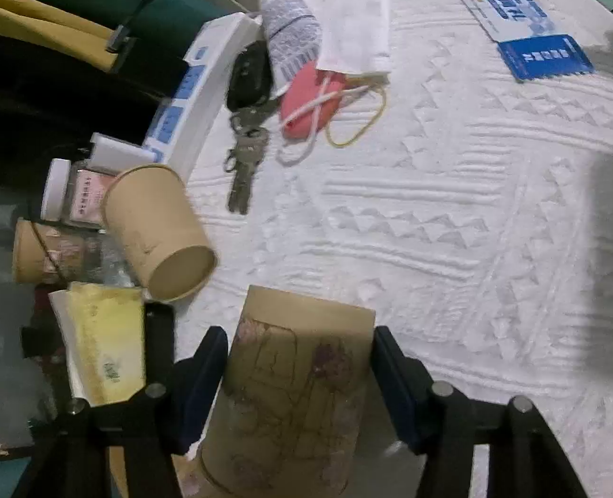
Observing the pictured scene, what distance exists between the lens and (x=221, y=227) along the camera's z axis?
0.210 metres

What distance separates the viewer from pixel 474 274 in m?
0.114

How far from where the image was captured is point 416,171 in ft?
0.437

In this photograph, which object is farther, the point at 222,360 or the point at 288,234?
the point at 288,234

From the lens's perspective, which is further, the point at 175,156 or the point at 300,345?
the point at 175,156

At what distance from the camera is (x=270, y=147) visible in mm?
188

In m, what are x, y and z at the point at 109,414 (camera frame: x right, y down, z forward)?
(-0.059, 0.050, 0.062)

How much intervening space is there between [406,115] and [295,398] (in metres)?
0.142

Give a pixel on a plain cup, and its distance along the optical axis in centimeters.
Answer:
(157,231), 17.8 centimeters

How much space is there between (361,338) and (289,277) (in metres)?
0.078

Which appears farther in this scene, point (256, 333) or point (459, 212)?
point (459, 212)

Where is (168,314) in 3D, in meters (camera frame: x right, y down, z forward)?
(-0.120, 0.057, 0.231)

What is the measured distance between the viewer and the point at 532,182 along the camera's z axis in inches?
3.93

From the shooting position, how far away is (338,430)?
0.086 metres

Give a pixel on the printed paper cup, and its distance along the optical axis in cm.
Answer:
(294, 388), 8.6 cm

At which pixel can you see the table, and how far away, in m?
(465, 228), 0.118 m

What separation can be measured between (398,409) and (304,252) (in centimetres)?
10.5

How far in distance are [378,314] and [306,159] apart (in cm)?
9.9

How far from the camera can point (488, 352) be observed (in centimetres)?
10.5

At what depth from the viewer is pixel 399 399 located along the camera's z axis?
79 mm
